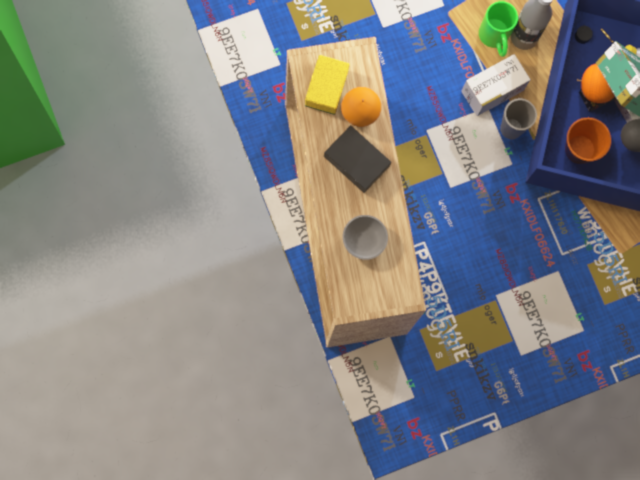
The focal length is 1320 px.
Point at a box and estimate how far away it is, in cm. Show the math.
Position in the image: (495, 85)
Endpoints: (467, 100), (523, 70)
Span in pixels = √((523 - 467)² + (100 - 70)²) = 64 px
Real span ≈ 12.6 cm
Distance = focal length · real span / span in pixels = 1320 · 12.6 / 64 = 259.9 cm
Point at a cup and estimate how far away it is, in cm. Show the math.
Position in the image: (517, 118)
Endpoints: (501, 132), (530, 103)
Span in pixels = √((530 - 501)² + (132 - 103)²) = 41 px
Real span ≈ 8.4 cm
Distance = focal length · real span / span in pixels = 1320 · 8.4 / 41 = 270.4 cm
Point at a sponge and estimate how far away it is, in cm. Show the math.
Position in the image: (327, 84)
Endpoints: (319, 110), (334, 59)
Span in pixels = √((334 - 319)² + (110 - 59)²) = 53 px
Real span ≈ 9.5 cm
Distance = focal length · real span / span in pixels = 1320 · 9.5 / 53 = 236.6 cm
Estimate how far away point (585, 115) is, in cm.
274.0
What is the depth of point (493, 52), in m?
2.763
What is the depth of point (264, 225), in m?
3.505
